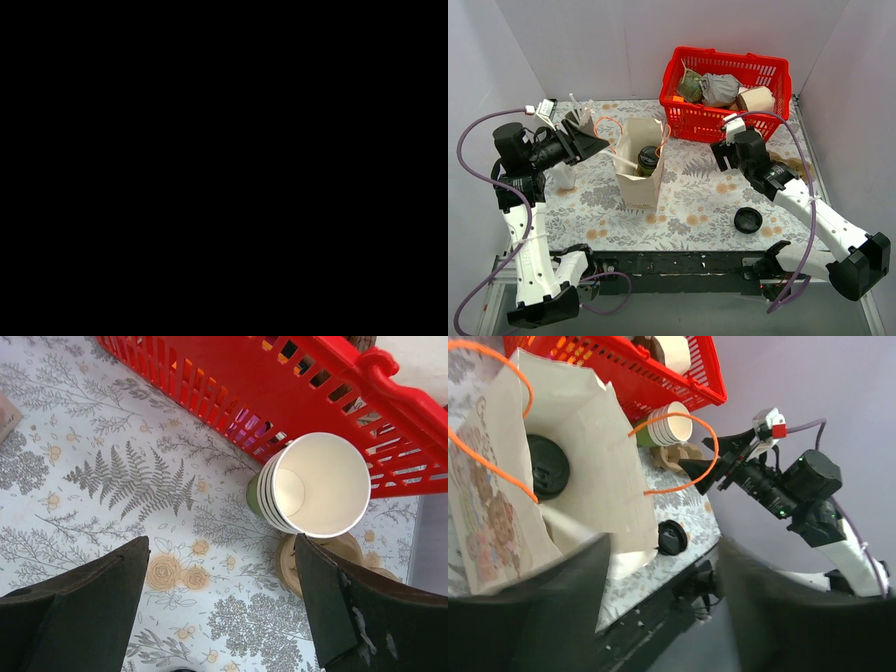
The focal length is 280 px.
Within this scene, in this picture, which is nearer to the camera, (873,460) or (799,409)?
(873,460)

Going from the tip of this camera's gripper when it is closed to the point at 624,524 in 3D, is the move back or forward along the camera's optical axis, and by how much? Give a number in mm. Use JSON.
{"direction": "forward", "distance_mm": 202}

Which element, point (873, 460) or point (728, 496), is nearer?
point (873, 460)

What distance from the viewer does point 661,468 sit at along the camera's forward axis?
0.792 meters

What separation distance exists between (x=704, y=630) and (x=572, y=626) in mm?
748

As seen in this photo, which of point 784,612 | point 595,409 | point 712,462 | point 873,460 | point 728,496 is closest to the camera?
point 784,612

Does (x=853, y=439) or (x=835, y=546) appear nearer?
(x=835, y=546)

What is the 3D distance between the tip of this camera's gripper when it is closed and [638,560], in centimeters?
15.6

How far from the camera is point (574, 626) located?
3.18 inches

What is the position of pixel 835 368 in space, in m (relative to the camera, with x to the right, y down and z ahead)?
(0.438, -0.358, 0.703)

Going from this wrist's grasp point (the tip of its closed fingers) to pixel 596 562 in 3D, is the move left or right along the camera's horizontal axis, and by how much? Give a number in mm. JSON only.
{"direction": "left", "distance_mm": 25}

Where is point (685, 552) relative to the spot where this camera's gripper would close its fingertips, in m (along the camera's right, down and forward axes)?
(0.055, 0.112, 0.628)

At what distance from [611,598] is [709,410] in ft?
2.236

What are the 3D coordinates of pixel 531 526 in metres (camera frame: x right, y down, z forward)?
(-0.120, 0.017, 0.242)

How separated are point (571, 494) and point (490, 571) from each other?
0.144 metres

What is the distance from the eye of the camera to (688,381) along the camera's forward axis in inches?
21.22

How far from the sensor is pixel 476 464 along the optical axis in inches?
12.45

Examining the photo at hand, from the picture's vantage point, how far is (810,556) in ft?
2.790

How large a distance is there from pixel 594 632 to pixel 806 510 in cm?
41.8

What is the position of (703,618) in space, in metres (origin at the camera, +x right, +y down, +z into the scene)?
(0.100, 0.307, 0.750)

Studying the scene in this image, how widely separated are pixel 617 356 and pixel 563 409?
16.7 cm

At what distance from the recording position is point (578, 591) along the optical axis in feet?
0.273

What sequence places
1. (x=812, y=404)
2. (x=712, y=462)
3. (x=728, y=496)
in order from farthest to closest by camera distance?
(x=728, y=496) → (x=812, y=404) → (x=712, y=462)

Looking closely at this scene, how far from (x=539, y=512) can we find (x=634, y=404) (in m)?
0.450

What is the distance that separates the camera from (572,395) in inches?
12.64

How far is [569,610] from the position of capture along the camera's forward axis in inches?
3.01

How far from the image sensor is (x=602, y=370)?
474 millimetres
